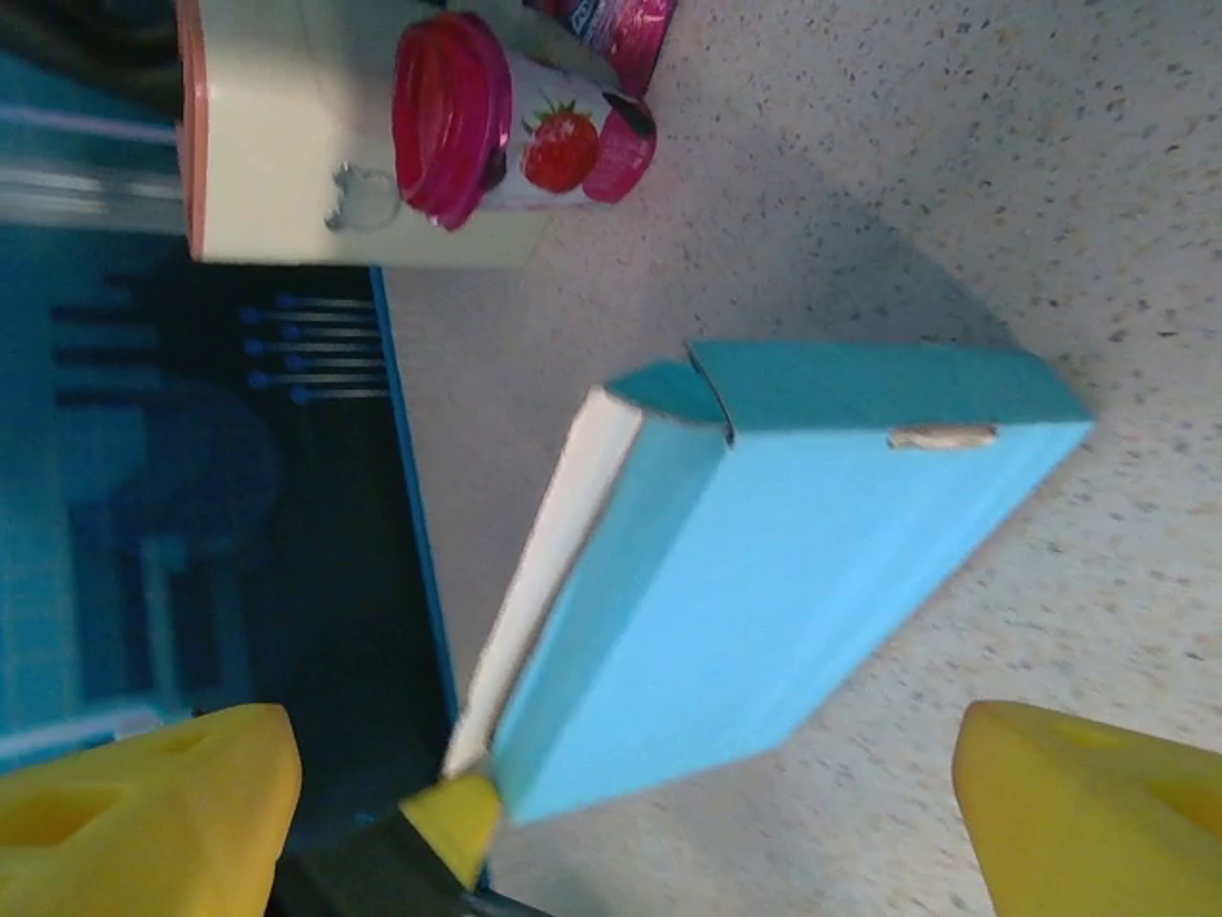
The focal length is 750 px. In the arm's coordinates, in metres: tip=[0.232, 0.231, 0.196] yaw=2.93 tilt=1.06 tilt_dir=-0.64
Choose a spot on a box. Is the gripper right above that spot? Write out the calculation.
Box: at (764, 574)
Spot straight below the gripper: right of the image
Offset right in the image ≈ -0.072 m
Offset up in the image ≈ -0.004 m
Image right, in the arm's axes = (cos(yaw), sin(yaw)) = (cos(2.93), sin(2.93)) = (-0.978, 0.210)
Image up, in the arm's axes = (-sin(yaw), cos(yaw)) = (-0.210, -0.978)
Move = offset right × image right + offset up × image up = -0.072 × (-0.978, 0.210) + (-0.004) × (-0.210, -0.978) = (0.071, -0.011) m
New position = tip + move = (0.232, 0.231) + (0.071, -0.011) = (0.303, 0.220) m
Distance to move = √(0.071² + (-0.011)²) = 0.072 m
Lined up (within 0.02 m)? 0.072 ≥ 0.02, so no
